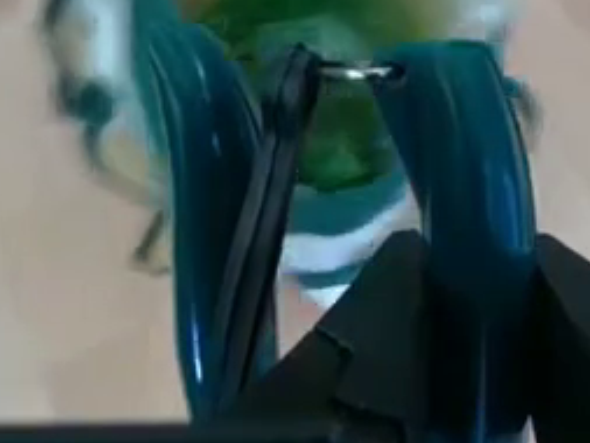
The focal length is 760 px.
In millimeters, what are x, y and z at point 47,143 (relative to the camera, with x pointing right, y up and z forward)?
(-112, 37, 367)

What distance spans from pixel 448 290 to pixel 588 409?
0.067 ft

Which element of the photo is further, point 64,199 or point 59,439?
point 64,199

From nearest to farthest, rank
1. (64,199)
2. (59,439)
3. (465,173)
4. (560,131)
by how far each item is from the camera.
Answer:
(59,439), (465,173), (560,131), (64,199)

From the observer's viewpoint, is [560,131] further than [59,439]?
Yes

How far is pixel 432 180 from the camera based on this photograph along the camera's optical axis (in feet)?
0.292

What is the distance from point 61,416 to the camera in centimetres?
31.4

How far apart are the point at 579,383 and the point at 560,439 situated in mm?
11

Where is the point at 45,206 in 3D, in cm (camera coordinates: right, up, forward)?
(-10.8, 0.8, 35.3)

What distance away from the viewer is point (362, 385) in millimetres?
66

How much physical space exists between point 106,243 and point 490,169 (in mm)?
274

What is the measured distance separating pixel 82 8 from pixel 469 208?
0.632 feet

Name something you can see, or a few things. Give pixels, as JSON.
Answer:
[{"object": "wire clasp", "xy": [341, 71]}]

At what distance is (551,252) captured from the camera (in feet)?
0.309

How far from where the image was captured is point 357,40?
0.757 feet

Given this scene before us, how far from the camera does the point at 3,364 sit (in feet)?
1.073

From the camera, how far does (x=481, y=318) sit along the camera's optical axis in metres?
0.086

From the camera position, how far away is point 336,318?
0.079m
